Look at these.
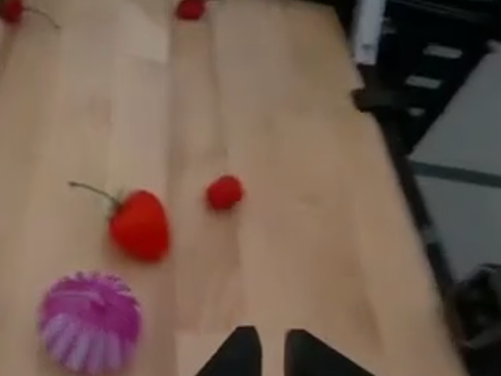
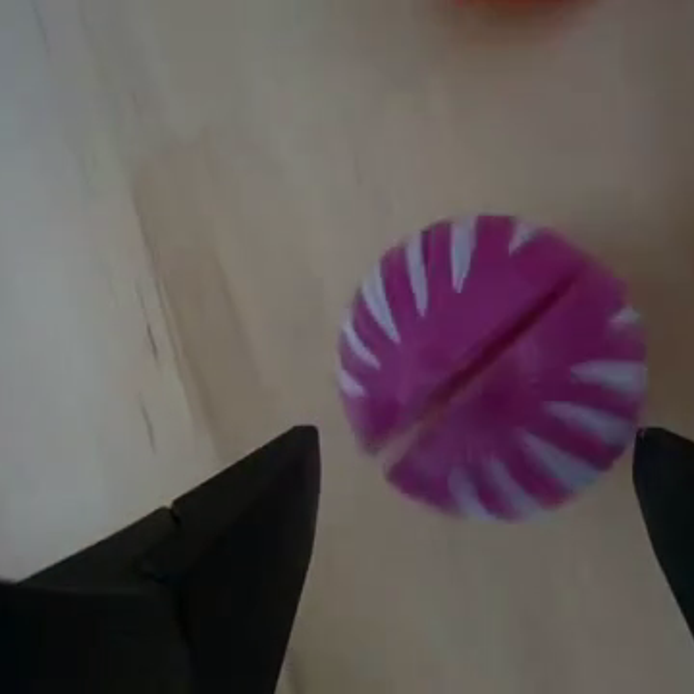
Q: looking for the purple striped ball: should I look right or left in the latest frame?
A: right
